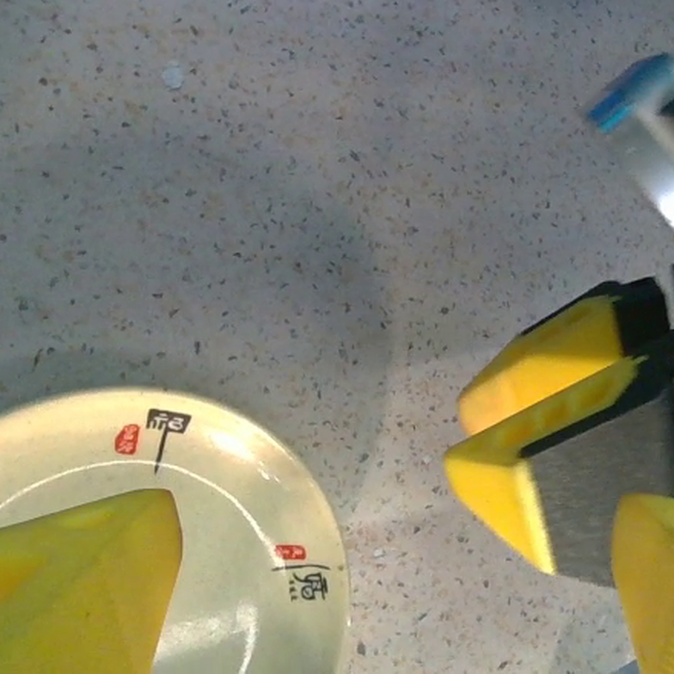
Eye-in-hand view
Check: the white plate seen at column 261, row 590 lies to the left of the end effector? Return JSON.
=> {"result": true}
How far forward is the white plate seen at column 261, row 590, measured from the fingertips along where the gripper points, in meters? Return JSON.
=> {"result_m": 0.070}
